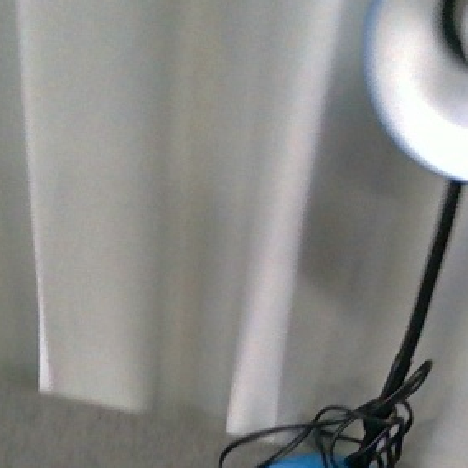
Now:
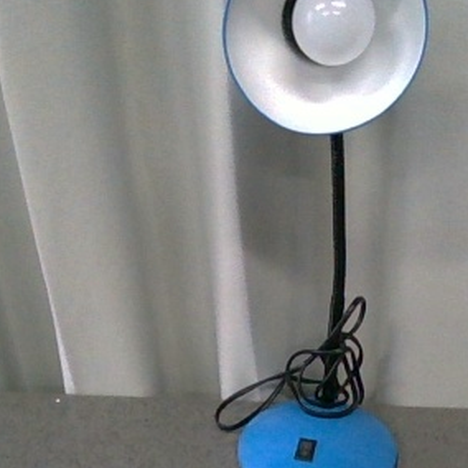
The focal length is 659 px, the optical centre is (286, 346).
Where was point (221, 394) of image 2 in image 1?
[227, 426]
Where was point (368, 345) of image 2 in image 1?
[417, 407]
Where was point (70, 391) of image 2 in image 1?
[44, 388]
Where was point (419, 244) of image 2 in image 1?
out of view
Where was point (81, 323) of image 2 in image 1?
[73, 317]
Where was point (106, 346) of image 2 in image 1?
[98, 348]
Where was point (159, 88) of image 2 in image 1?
[228, 43]
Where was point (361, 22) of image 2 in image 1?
out of view
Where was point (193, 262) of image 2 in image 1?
[224, 266]
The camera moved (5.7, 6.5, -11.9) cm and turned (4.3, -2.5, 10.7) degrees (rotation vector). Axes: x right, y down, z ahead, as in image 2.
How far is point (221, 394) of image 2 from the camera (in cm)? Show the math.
Same point in image 1: (227, 426)
Lens distortion: small
Without the rotation = (227, 426) rotated by (-4.3, 2.5, -10.7) degrees = (276, 483)
Disparity in y = 483 - 394 = 89 px
Pixels from centre = 483 - 346 = 137 px
Depth = (focal length · move down - pixels from centre · move ahead) / disparity = (659 · 6.5 - 137 · (-11.9)) / 89 = (4283.5 - (-1630.3)) / 89 = 5913.8 / 89 = 66.4 cm
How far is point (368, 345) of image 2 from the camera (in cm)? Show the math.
Same point in image 1: (417, 407)
Lens distortion: small
Without the rotation = (417, 407) rotated by (-4.3, 2.5, -10.7) degrees = (462, 429)
Disparity in x = 462 - 368 = 94 px
Pixels from centre = 462 - 286 = 176 px
Depth = (focal length · move right - pixels from centre · move ahead) / disparity = (659 · 5.7 - 176 · (-11.9)) / 94 = (3756.3 - (-2094.4)) / 94 = 5850.7 / 94 = 62.2 cm
